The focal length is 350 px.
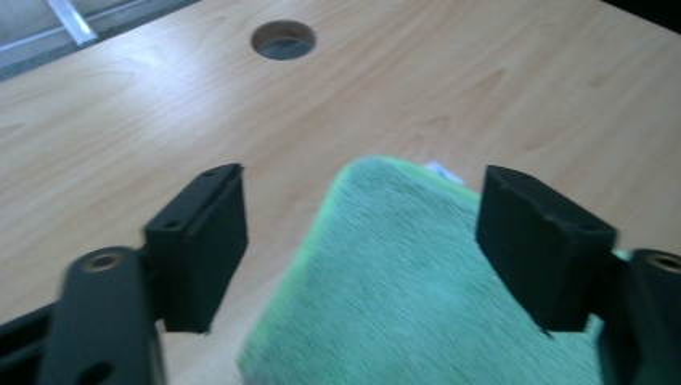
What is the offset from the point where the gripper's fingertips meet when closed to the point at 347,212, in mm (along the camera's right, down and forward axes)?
(-6, 9, 74)

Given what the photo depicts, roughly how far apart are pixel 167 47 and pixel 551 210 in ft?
0.886

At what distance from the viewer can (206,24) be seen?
26.8 centimetres

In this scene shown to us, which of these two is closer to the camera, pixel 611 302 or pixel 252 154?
pixel 611 302

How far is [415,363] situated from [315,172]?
0.357ft

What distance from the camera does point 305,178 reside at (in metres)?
0.196

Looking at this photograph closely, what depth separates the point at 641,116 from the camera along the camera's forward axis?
0.771 ft

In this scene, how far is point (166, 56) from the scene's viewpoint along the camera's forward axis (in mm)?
247

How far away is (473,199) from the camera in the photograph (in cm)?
19.3

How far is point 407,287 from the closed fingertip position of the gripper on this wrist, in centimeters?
7.2

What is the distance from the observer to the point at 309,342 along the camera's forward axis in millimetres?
151

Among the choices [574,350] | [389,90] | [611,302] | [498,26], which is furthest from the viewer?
[498,26]

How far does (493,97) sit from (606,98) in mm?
81

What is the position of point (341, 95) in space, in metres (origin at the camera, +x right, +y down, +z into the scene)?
(0.000, -0.065, 0.233)

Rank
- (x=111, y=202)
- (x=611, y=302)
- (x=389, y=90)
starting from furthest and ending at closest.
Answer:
(x=389, y=90) > (x=111, y=202) > (x=611, y=302)

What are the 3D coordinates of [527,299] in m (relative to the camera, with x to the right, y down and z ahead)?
(0.046, 0.026, 0.085)

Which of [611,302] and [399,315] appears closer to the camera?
[611,302]

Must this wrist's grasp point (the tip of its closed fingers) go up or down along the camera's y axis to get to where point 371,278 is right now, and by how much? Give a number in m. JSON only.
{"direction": "down", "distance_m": 0.039}

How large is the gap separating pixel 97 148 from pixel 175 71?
0.075 metres

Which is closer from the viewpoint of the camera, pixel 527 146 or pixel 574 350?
pixel 574 350

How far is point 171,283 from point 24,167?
18.9 centimetres

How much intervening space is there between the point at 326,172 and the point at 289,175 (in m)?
0.021

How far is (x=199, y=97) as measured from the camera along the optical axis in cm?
22.7

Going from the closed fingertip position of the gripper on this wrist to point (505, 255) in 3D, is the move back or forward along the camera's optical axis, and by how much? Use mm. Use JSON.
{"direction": "back", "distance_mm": 18}

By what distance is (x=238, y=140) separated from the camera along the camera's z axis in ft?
0.687

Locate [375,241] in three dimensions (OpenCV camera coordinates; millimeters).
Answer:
(17, 25, 178)

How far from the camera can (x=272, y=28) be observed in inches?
10.71
